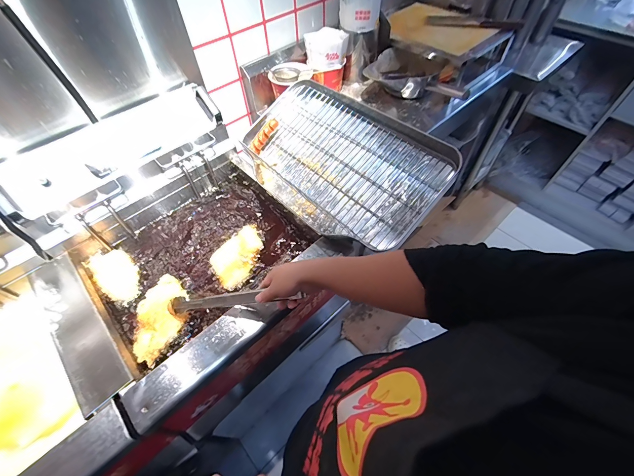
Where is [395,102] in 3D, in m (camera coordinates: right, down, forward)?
(0.254, -0.442, 0.970)

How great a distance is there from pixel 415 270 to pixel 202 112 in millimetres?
696

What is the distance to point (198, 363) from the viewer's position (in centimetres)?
53.7

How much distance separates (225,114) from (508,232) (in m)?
1.49

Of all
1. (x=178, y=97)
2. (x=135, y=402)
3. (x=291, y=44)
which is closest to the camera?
(x=135, y=402)

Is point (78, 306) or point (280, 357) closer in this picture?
point (78, 306)

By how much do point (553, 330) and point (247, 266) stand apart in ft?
1.94

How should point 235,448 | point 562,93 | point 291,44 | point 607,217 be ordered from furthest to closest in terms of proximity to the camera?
point 607,217 → point 562,93 → point 235,448 → point 291,44

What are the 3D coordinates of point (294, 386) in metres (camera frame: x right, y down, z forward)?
(-0.084, 0.552, 1.112)

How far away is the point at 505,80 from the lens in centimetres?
110.2

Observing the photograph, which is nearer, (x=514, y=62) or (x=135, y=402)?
(x=135, y=402)

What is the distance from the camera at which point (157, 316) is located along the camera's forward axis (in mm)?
635

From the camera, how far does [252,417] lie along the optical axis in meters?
1.00

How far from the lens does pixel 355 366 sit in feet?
2.65

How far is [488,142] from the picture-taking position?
4.659 feet

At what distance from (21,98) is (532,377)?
2.969 feet

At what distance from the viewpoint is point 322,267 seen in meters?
0.42

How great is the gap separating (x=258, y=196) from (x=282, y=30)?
0.52 m

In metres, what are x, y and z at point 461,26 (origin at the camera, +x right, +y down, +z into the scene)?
(0.478, -0.703, 0.990)

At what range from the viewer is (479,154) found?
146.8 centimetres

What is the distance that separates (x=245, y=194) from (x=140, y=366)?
0.47m

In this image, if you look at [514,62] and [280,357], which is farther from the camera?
[514,62]

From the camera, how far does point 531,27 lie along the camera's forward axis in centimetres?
110.1
